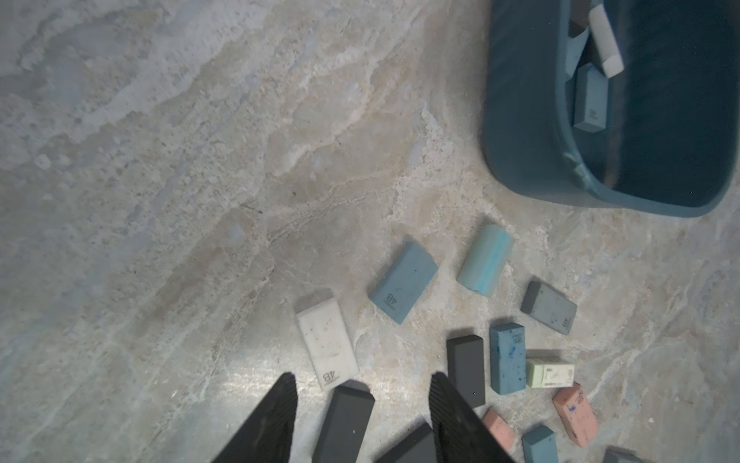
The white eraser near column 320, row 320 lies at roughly 5.8 in from the camera.
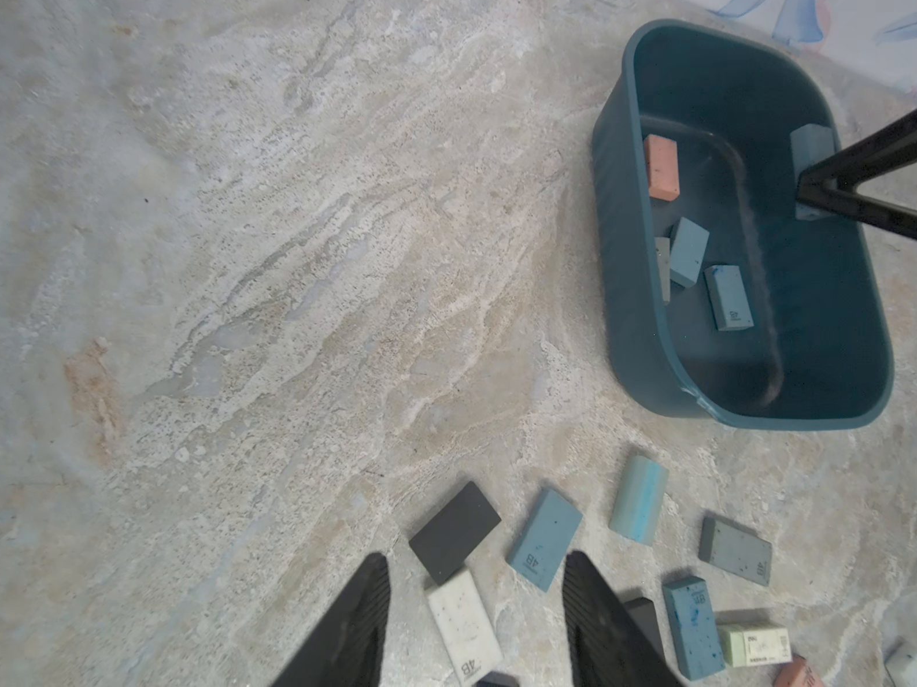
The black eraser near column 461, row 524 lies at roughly 8.0 in from the camera.
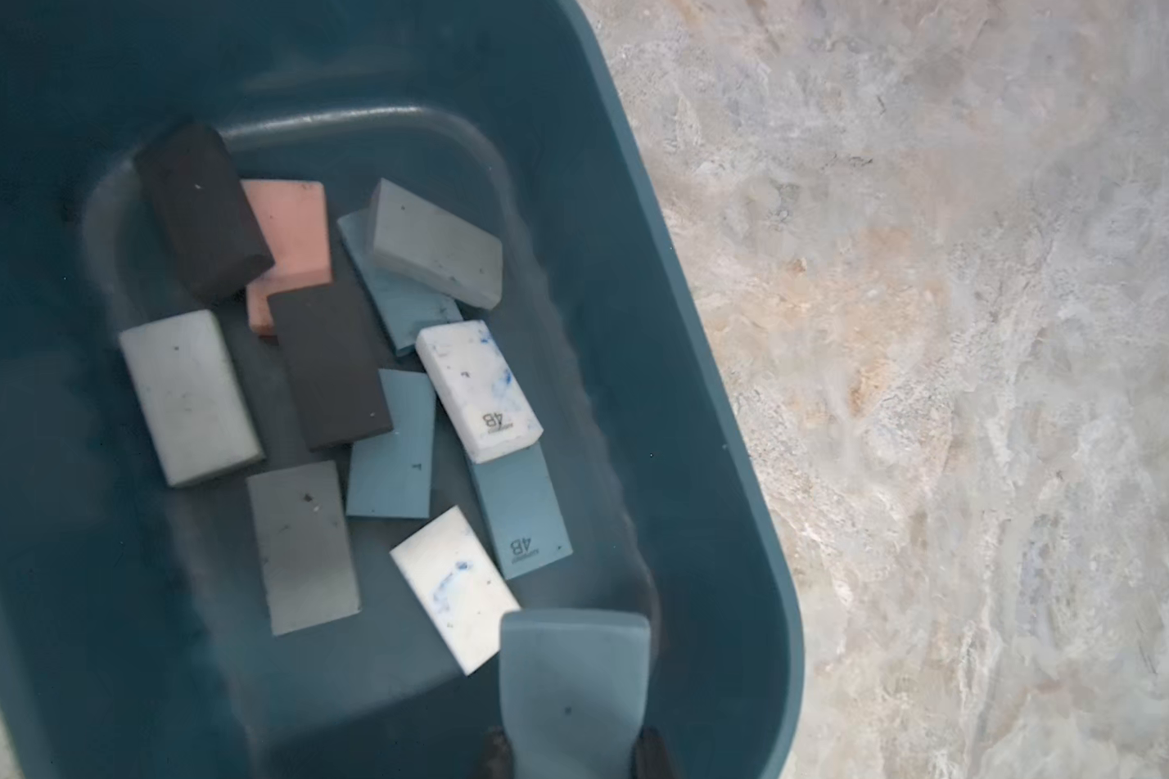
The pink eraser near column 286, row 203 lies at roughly 6.8 in from the camera.
